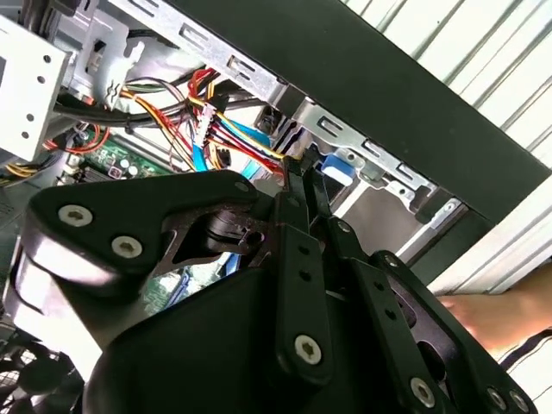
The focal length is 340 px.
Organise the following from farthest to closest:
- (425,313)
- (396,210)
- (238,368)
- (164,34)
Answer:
(396,210) → (164,34) → (425,313) → (238,368)

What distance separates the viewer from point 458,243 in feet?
0.597

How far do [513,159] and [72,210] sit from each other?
180 millimetres

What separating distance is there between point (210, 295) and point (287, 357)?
23 mm

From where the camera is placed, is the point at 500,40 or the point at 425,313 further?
the point at 500,40

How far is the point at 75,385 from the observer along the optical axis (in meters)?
0.351

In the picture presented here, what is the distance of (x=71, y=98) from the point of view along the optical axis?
225 mm

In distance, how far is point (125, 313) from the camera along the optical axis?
0.069 m

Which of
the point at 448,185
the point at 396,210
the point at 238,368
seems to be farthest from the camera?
the point at 396,210

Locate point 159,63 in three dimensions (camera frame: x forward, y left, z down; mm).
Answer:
(294, 100, -123)

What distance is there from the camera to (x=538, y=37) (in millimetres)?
292

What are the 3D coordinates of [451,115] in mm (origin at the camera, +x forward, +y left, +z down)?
(149, -77, -40)

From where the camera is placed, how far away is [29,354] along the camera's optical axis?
1.150ft

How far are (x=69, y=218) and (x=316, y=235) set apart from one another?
87 millimetres

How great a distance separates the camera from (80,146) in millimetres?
313

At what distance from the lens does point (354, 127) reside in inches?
5.96

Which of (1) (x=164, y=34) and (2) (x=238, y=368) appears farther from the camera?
(1) (x=164, y=34)

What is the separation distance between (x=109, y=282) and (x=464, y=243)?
177mm

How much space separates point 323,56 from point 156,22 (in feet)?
0.224

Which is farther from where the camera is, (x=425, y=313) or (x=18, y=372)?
(x=18, y=372)

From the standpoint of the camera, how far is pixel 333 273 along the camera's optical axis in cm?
10.9

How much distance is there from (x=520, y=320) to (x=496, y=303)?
0.098 ft

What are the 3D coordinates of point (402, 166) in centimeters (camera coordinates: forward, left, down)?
(16.5, -6.2, -1.9)
